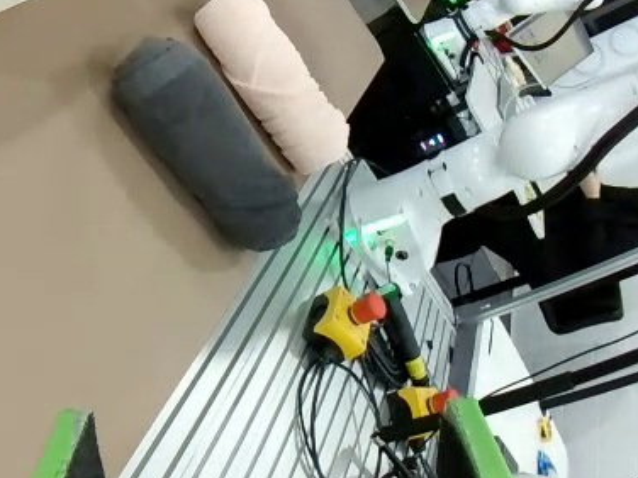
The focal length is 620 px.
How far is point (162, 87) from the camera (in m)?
0.47
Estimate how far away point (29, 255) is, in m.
0.39
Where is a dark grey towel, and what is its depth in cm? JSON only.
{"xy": [172, 95], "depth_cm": 47.7}
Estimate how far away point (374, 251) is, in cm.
102.5
